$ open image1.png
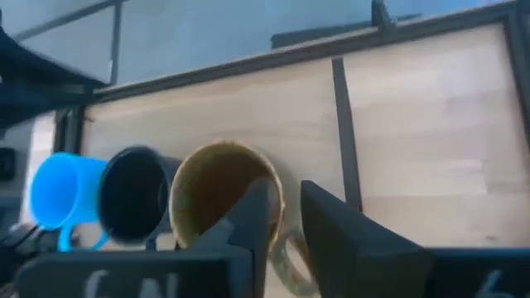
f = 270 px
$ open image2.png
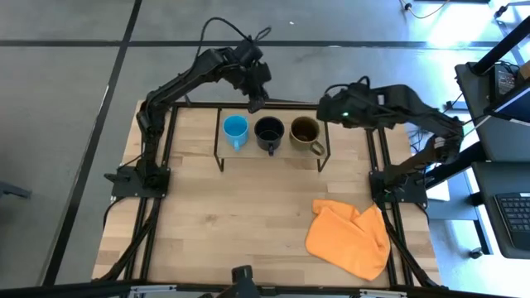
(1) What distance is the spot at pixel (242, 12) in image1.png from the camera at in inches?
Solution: 59.8 inches
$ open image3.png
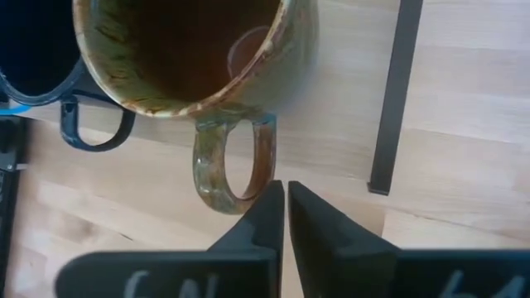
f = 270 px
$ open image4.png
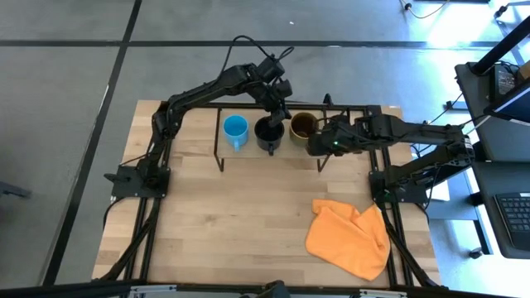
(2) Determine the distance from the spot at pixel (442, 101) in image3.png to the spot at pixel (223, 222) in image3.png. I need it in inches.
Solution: 12.2 inches
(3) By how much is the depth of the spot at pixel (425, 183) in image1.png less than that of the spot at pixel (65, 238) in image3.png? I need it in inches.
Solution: 4.4 inches
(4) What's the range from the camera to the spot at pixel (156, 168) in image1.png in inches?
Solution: 12.8 inches
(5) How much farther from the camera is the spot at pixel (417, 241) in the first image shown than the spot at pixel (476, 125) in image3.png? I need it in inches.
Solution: 3.7 inches
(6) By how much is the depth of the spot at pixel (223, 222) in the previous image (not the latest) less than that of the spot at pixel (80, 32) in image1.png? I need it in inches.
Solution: 64.4 inches
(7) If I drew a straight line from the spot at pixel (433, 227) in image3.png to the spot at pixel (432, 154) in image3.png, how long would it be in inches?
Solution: 3.1 inches
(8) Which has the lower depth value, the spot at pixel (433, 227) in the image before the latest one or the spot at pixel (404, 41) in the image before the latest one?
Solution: the spot at pixel (404, 41) in the image before the latest one
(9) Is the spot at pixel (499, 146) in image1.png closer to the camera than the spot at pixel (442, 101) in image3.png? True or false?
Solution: false
